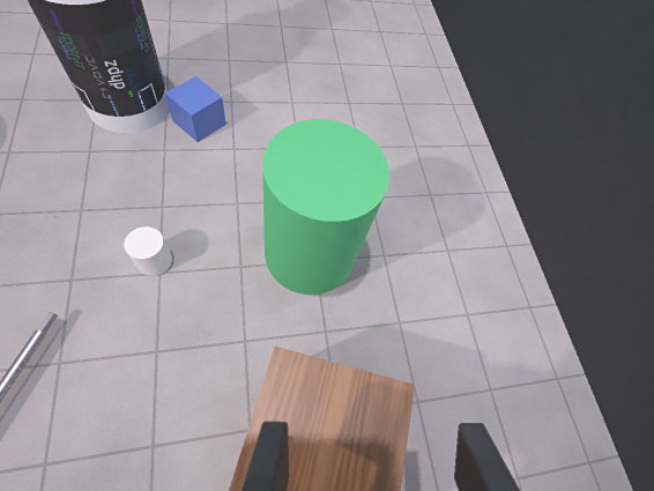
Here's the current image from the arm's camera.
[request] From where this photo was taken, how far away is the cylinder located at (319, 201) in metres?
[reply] 0.165
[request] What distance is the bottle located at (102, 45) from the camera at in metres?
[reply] 0.218
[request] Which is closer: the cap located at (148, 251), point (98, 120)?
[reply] cap located at (148, 251)
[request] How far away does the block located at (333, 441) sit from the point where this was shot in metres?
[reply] 0.147
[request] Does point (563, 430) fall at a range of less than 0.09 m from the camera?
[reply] No
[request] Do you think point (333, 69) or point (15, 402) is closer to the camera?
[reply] point (15, 402)
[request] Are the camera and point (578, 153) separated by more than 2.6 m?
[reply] No
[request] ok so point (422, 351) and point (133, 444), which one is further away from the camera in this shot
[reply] point (422, 351)
